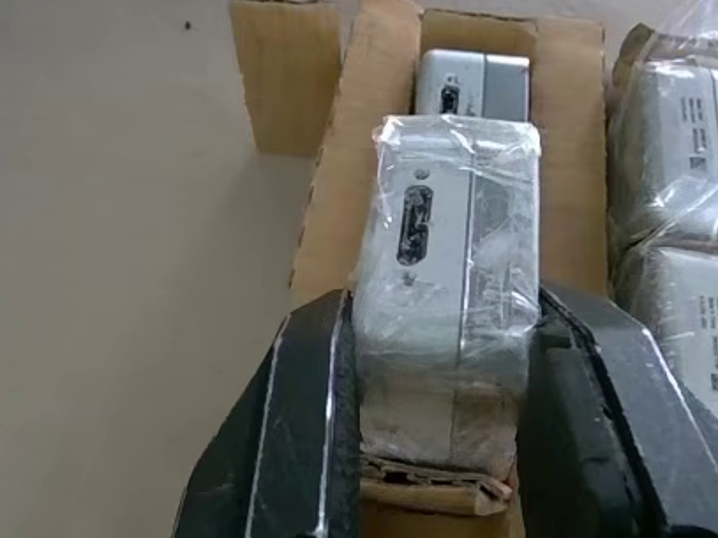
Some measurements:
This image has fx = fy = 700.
the spot at (209,200) vs the spot at (422,274) depth delta: 4 inches
3D dist the spot at (711,274) to the spot at (161,29): 7 inches
sensor-to-spot at (711,274) distance: 5 inches
sensor-to-spot at (161,29) distance: 9 inches
distance from camera to the spot at (680,119): 5 inches
the spot at (418,475) camera range: 4 inches
